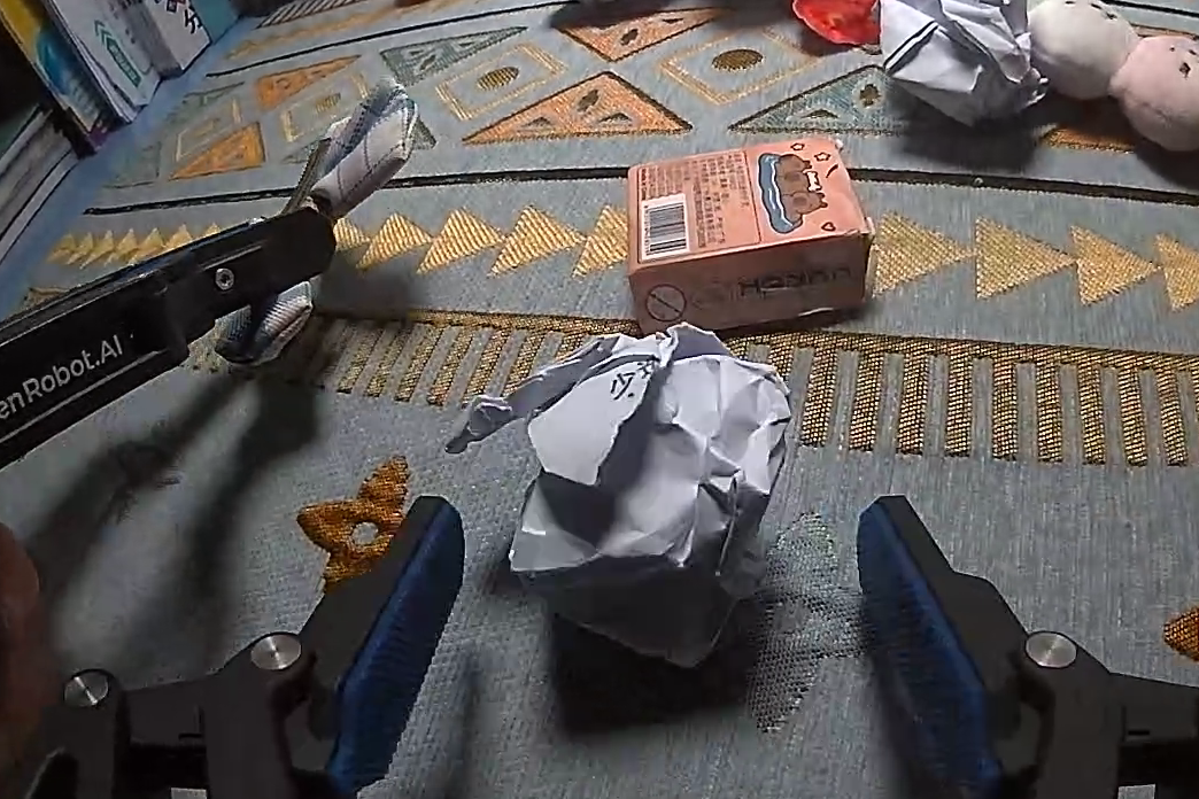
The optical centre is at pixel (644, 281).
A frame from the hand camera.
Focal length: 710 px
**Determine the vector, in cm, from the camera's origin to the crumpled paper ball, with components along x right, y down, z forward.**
(0.0, 2.6, 10.1)

